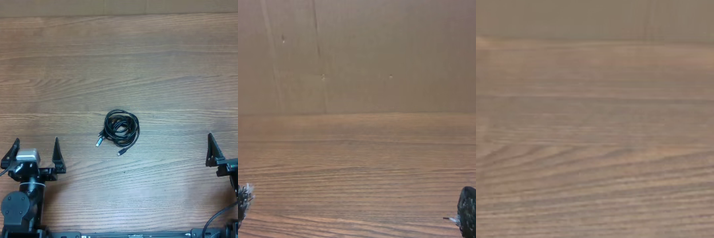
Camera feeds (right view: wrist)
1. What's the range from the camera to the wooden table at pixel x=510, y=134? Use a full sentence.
Measured from the camera, the wooden table at pixel x=510, y=134 is 41.3 centimeters away.
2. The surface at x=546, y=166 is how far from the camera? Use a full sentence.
The camera is separated from the surface at x=546, y=166 by 37.9 centimeters.
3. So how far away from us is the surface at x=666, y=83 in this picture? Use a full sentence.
The distance between the lens and the surface at x=666, y=83 is 52.8 centimeters.
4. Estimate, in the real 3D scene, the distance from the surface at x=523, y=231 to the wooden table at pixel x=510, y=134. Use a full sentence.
Going straight from the surface at x=523, y=231 to the wooden table at pixel x=510, y=134 covers 12.2 centimeters.
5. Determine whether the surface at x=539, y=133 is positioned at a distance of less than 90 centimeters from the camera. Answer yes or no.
yes
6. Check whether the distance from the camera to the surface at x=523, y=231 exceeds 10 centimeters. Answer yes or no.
yes
